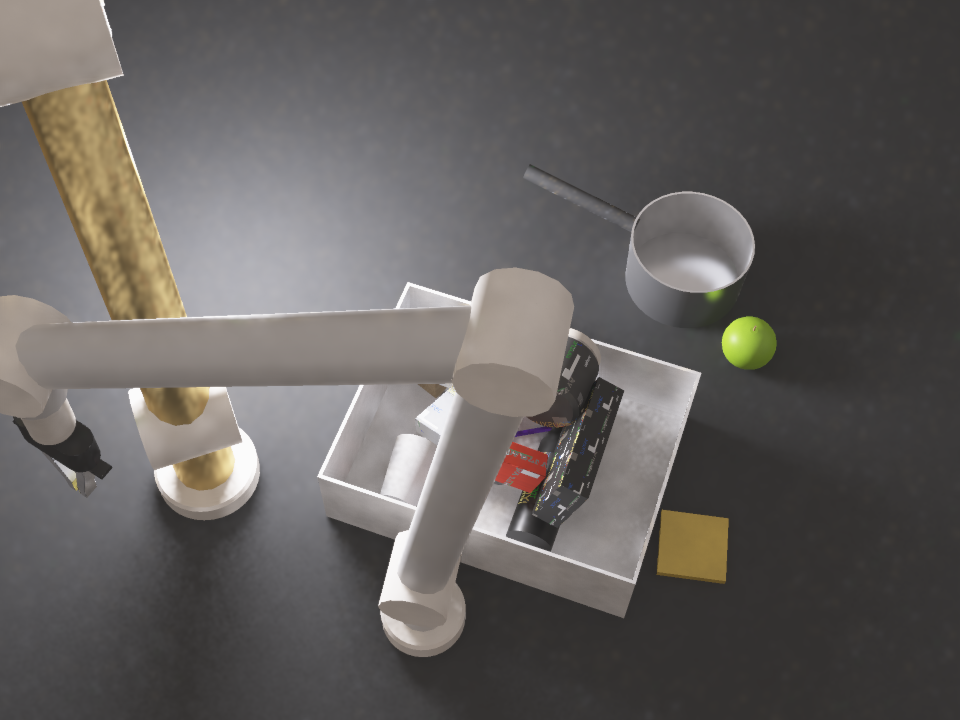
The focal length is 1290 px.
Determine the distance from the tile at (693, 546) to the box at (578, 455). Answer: Approx. 0.22 m
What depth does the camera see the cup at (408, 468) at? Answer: Approx. 1.62 m
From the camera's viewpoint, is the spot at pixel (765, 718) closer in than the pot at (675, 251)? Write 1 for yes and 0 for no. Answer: 1
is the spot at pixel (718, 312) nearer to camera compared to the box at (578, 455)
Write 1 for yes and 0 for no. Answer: 0
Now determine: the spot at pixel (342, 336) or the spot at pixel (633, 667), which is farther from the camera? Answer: The spot at pixel (633, 667)
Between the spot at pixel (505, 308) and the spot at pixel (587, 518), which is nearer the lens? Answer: The spot at pixel (505, 308)
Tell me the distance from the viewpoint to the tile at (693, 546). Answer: Approx. 1.63 m
